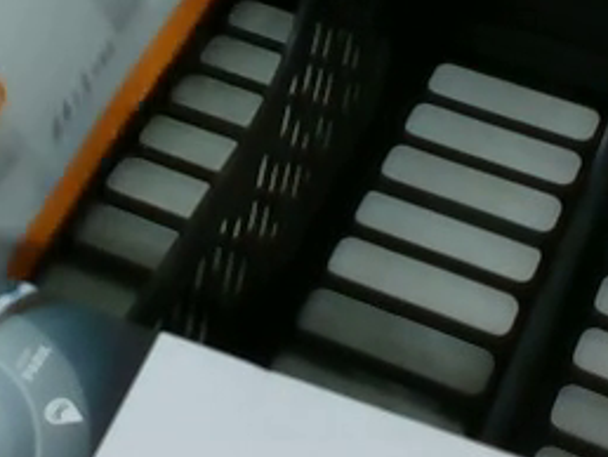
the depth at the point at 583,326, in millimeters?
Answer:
459 millimeters from the camera.
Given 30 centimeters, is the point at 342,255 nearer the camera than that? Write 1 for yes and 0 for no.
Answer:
0
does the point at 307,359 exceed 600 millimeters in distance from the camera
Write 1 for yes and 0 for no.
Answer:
0
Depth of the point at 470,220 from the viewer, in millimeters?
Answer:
483 millimeters, roughly.
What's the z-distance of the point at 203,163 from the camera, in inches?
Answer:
Its depth is about 19.3 inches.
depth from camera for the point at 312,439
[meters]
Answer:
About 0.267 meters from the camera.
